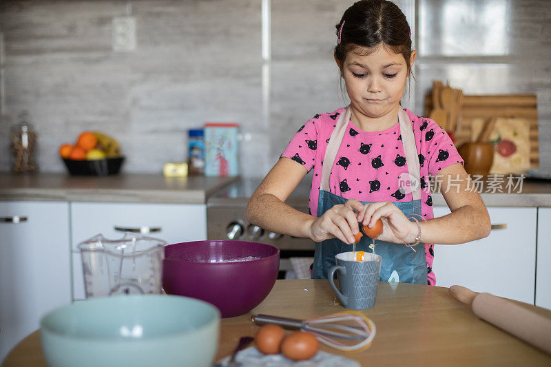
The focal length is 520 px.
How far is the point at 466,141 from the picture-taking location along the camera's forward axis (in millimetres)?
2215

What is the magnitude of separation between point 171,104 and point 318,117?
1.18 m

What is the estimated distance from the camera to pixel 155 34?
2.40 m

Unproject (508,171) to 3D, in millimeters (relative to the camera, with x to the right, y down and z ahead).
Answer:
(994, -50, 2205)

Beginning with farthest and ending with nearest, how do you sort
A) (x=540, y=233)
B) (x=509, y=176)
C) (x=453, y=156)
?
(x=509, y=176) → (x=540, y=233) → (x=453, y=156)

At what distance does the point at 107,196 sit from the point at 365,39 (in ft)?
3.67

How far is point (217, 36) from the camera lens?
2.37 metres

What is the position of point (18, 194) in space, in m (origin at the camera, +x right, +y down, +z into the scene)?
(-0.93, 0.04, 1.88)

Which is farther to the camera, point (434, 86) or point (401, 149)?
point (434, 86)

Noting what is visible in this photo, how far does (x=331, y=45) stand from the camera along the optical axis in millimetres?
2305

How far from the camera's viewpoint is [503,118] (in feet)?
7.34

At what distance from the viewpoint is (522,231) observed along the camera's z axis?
1.78m

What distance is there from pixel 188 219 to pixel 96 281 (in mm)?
1175

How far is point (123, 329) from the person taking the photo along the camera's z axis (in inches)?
23.9

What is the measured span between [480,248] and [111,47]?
1841mm

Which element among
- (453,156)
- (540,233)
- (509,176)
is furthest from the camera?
(509,176)

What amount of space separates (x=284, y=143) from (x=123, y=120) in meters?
0.78

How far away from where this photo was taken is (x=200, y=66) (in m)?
2.40

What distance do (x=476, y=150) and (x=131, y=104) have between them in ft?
5.10

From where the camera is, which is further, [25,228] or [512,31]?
[512,31]

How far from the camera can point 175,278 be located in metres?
0.82

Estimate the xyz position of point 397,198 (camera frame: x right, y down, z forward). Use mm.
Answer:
(319, 40, 1355)

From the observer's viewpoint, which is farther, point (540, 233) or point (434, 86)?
point (434, 86)
